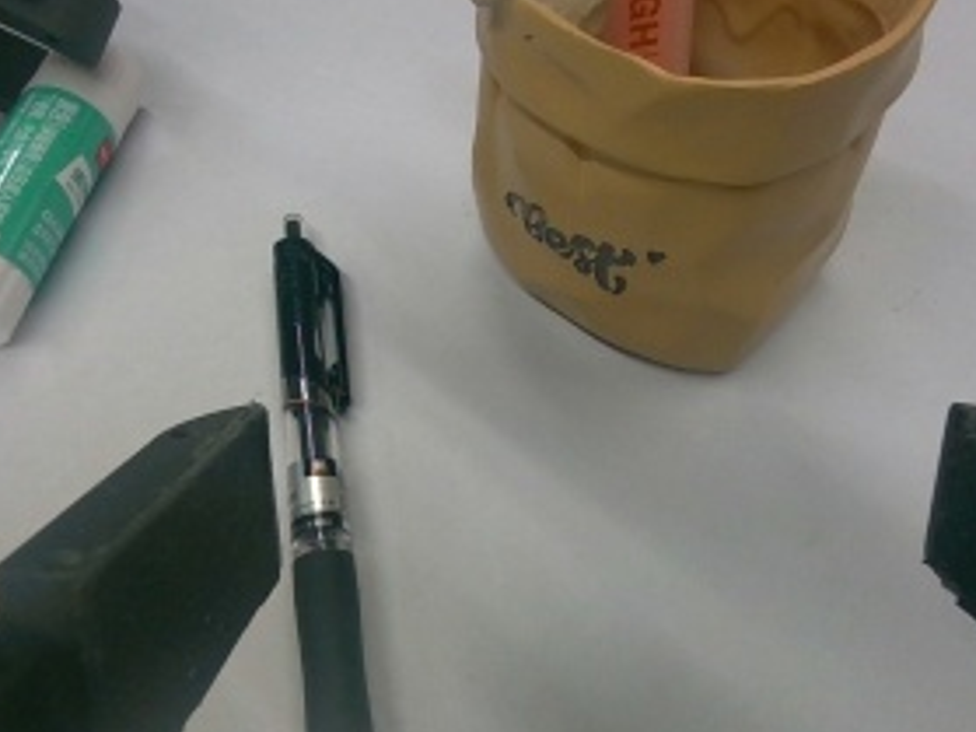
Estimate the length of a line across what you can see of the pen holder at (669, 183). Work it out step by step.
Physical size ~ 7.7 cm
Edge pixels: (474, 171), (862, 171)
Size in pixels = 862 - 474 = 388 px
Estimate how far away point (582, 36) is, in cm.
11.5
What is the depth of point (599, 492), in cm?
15.7
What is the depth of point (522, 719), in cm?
13.5
